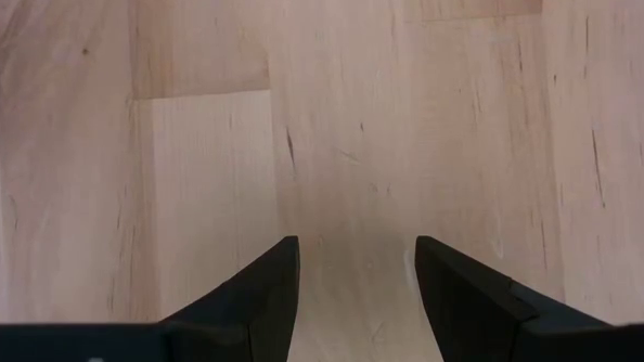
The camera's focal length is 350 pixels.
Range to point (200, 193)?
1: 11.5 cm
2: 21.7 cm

1

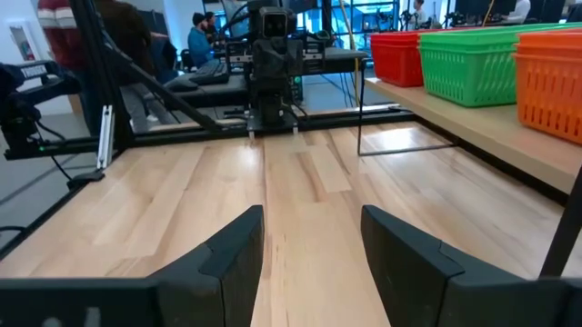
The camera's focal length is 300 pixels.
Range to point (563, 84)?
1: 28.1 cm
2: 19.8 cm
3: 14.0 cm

2

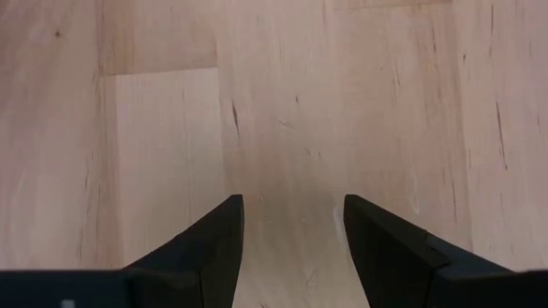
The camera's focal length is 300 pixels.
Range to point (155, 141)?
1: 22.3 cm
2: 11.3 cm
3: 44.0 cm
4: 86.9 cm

2

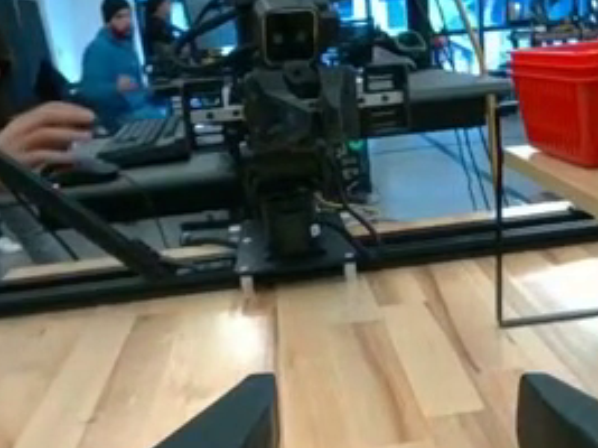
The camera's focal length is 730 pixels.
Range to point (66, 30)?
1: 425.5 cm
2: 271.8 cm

1

